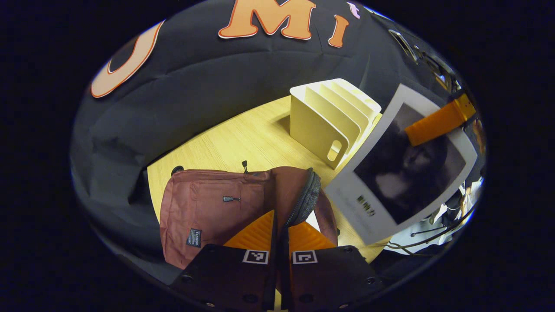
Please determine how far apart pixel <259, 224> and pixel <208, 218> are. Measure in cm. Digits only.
18.2

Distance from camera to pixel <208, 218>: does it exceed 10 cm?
yes

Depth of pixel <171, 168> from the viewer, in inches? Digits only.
15.5

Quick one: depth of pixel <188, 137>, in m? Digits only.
0.449

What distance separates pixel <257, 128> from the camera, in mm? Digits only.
507

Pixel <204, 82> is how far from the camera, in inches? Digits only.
12.0

